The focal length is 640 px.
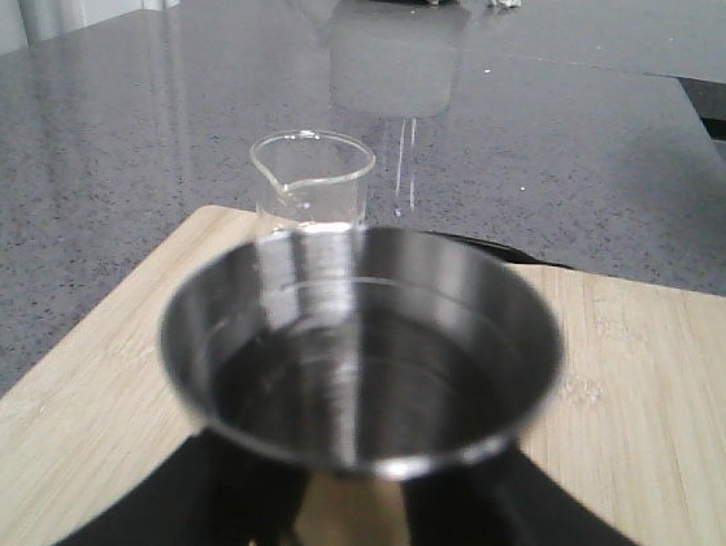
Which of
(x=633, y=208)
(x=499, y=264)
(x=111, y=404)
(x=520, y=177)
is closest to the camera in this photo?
(x=499, y=264)

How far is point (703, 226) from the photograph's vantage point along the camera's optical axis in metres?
0.40

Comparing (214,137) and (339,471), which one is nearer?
(339,471)

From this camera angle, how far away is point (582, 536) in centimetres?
6.8

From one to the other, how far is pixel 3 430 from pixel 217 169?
244mm

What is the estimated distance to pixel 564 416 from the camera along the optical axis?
22.9 cm

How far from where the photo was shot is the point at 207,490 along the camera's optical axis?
0.249ft

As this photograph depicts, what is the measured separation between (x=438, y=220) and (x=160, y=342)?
306mm

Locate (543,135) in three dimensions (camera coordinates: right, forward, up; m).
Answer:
(0.144, 0.511, 0.109)

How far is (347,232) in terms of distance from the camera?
0.11 m

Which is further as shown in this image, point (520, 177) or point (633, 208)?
point (520, 177)

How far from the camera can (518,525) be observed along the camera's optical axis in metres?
0.07

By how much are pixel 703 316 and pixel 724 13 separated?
96.8cm

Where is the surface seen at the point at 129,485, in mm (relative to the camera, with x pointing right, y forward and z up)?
(-69, 191, -62)

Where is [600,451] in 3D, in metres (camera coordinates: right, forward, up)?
(0.078, 0.217, -0.058)

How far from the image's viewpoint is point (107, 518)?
69 millimetres

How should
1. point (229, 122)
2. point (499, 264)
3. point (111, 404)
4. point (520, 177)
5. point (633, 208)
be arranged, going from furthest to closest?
1. point (229, 122)
2. point (520, 177)
3. point (633, 208)
4. point (111, 404)
5. point (499, 264)

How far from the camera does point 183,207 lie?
1.220 feet

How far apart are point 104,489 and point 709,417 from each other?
0.20m

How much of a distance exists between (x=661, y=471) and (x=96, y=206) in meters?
0.31

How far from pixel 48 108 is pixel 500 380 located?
48.6 cm

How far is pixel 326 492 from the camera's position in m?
0.07
